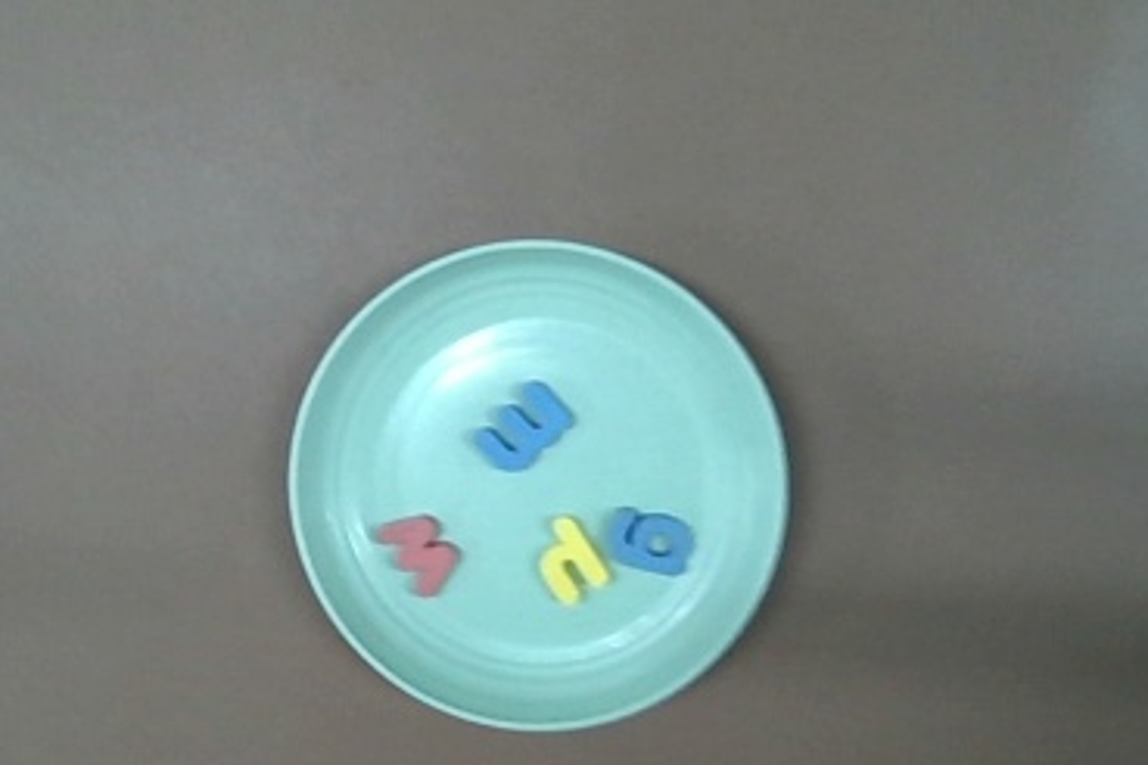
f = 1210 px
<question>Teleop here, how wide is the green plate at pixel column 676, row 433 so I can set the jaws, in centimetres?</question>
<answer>20 centimetres</answer>
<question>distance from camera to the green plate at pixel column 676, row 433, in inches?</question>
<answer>20 inches</answer>
